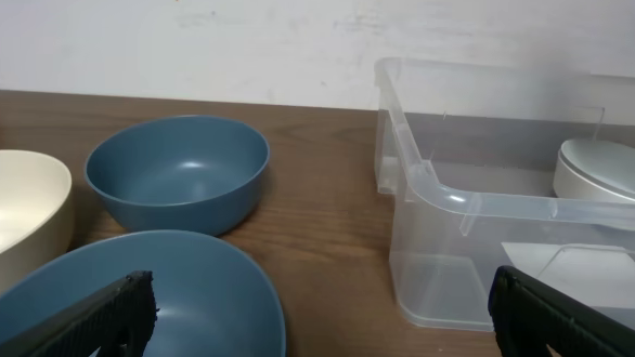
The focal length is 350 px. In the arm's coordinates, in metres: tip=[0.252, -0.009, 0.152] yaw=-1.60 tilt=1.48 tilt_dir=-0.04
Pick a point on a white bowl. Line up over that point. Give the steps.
White bowl: at (17, 180)
Where the gripper would land: below the image
Offset right in the image ≈ -0.274 m
Offset up in the image ≈ 0.210 m
Image right, in the arm's axes = (cos(yaw), sin(yaw)) = (cos(-1.60), sin(-1.60)) = (-0.029, -1.000)
Image up, in the arm's axes = (-sin(yaw), cos(yaw)) = (1.000, -0.029)
Move = offset right × image right + offset up × image up = -0.274 × (-0.029, -1.000) + 0.210 × (1.000, -0.029) = (0.218, 0.268) m
Goal = tip + move = (0.252, -0.009) + (0.218, 0.268) = (0.470, 0.259) m
Distance to move = √(0.218² + 0.268²) = 0.345 m
Lined up before moving (within 0.02 m)? 0.345 ≥ 0.02, so no
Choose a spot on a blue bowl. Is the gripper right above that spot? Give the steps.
Blue bowl: at (175, 171)
Where the gripper would land: below the image
Offset right in the image ≈ -0.148 m
Offset up in the image ≈ 0.273 m
Image right, in the arm's axes = (cos(yaw), sin(yaw)) = (cos(-1.60), sin(-1.60)) = (-0.029, -1.000)
Image up, in the arm's axes = (-sin(yaw), cos(yaw)) = (1.000, -0.029)
Move = offset right × image right + offset up × image up = -0.148 × (-0.029, -1.000) + 0.273 × (1.000, -0.029) = (0.277, 0.140) m
Goal = tip + move = (0.252, -0.009) + (0.277, 0.140) = (0.529, 0.131) m
Distance to move = √(0.277² + 0.140²) = 0.310 m
Lined up (within 0.02 m)? 0.310 ≥ 0.02, so no
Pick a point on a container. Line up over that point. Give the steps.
Container: at (478, 122)
Where the gripper would land: below the image
Offset right in the image ≈ 0.212 m
Offset up in the image ≈ 0.339 m
Image right, in the arm's axes = (cos(yaw), sin(yaw)) = (cos(-1.60), sin(-1.60)) = (-0.029, -1.000)
Image up, in the arm's axes = (-sin(yaw), cos(yaw)) = (1.000, -0.029)
Move = offset right × image right + offset up × image up = 0.212 × (-0.029, -1.000) + 0.339 × (1.000, -0.029) = (0.333, -0.222) m
Goal = tip + move = (0.252, -0.009) + (0.333, -0.222) = (0.585, -0.231) m
Distance to move = √(0.333² + (-0.222)²) = 0.400 m
Lined up before moving (within 0.02 m)? 0.400 ≥ 0.02, so no
